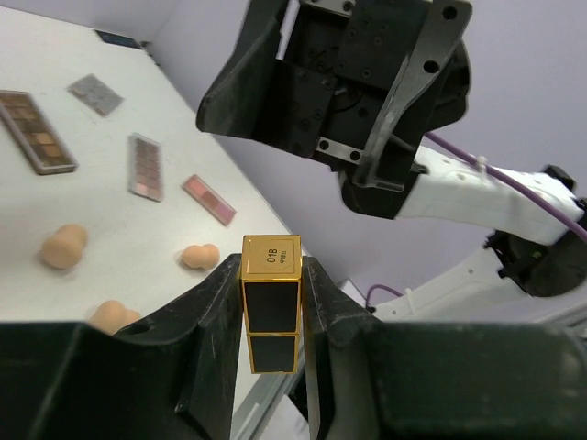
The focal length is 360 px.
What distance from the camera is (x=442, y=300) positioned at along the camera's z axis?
0.468 meters

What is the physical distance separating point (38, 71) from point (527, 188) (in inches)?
26.41

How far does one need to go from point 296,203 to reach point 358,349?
81.6 centimetres

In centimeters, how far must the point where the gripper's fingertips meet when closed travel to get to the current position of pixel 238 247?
51.0

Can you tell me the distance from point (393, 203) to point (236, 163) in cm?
55.1

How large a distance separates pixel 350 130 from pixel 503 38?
59.9cm

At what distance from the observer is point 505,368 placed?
31mm

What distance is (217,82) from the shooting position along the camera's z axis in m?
0.157

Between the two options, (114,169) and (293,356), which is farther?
(114,169)

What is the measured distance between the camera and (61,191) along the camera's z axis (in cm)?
45.4

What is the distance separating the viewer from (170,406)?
0.061 m

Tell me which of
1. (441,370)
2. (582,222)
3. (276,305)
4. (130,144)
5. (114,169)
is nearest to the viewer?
(441,370)

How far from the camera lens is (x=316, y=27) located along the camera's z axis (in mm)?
216

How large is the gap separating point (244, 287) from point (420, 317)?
42.0 centimetres

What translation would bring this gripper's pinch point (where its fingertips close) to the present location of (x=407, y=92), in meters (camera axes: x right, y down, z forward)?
(0.061, -0.077, 0.014)

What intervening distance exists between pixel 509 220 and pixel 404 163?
0.230 meters

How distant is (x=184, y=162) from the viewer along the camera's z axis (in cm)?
68.0

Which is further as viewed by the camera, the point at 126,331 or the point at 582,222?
the point at 582,222

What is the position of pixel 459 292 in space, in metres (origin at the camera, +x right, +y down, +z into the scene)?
(0.220, 0.088, 0.456)

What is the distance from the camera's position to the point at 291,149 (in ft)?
0.715

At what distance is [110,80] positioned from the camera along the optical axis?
25.90 inches

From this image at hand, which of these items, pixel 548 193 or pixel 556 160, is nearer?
pixel 548 193

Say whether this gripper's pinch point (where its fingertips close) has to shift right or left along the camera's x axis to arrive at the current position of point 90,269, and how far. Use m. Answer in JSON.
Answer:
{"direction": "left", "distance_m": 0.226}

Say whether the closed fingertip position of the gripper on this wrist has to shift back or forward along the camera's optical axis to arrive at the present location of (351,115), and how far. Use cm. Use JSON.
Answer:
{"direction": "forward", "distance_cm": 6.8}

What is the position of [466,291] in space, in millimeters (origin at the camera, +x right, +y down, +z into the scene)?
(226, 86, 451)

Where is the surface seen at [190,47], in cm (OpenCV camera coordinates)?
(-22.7, -41.6, 84.4)

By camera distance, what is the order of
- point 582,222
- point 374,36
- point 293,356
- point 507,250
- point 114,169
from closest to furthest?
1. point 293,356
2. point 374,36
3. point 582,222
4. point 507,250
5. point 114,169
